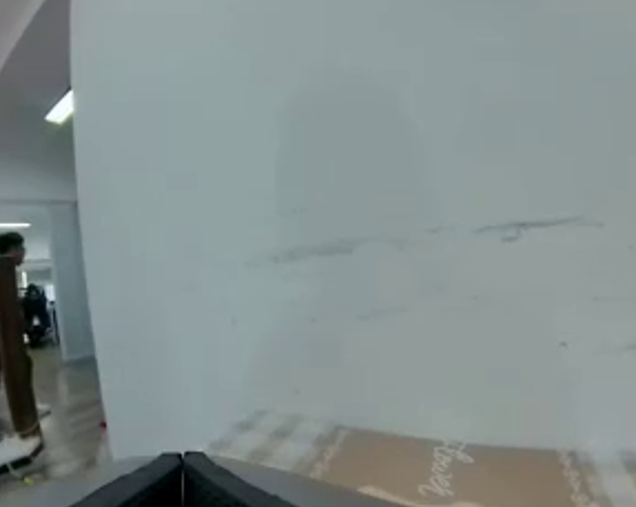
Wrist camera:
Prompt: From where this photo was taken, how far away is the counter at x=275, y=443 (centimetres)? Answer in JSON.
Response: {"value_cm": 46.4}

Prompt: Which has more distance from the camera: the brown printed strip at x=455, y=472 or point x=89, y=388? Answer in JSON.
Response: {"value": "point x=89, y=388"}

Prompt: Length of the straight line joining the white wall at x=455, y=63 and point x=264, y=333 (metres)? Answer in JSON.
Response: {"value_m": 0.507}

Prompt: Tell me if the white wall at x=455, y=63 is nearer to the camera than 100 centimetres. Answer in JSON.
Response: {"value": true}

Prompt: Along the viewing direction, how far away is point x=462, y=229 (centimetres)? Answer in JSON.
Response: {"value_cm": 47.0}

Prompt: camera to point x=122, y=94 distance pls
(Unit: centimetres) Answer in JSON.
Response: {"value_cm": 72.6}

